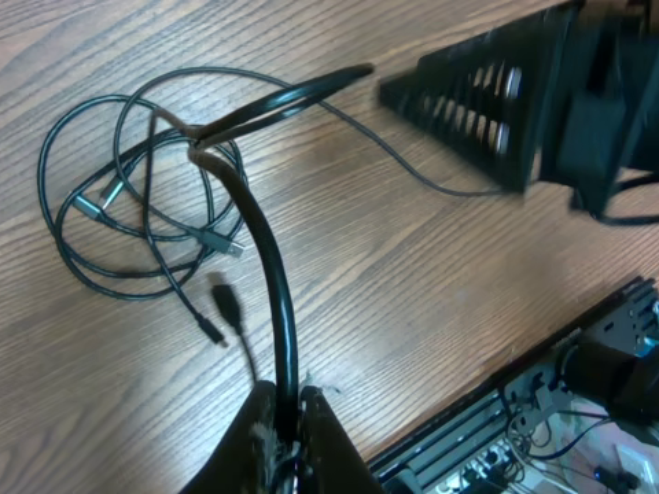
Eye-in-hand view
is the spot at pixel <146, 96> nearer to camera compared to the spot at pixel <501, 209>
yes

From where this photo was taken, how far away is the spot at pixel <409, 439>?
about 484 mm

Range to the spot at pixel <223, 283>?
about 396 mm

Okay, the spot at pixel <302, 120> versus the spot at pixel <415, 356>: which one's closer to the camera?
the spot at pixel <302, 120>

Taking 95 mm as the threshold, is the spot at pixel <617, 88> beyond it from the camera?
yes

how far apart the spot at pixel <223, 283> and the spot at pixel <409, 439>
about 267 mm

